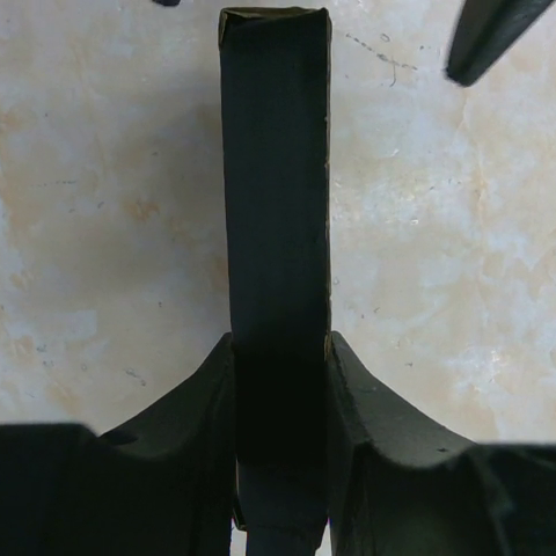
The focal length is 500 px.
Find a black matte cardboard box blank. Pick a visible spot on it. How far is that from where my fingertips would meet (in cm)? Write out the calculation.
Where the fingertips would meet: pixel (285, 343), depth ≈ 14.9 cm
Black matte cardboard box blank: pixel (275, 41), depth ≈ 11.0 cm
Forward = object depth - fingertip depth = 11.0 - 14.9 = -3.9 cm
Right of the fingertips ≈ -0.2 cm
Down from the fingertips ≈ -7.1 cm
Distance = √(forward² + right² + down²) = √((-3.9)² + (-0.2)² + (-7.1)²) = 8.1 cm
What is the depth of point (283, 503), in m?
0.13
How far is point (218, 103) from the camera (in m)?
0.20
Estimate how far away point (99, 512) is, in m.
0.04
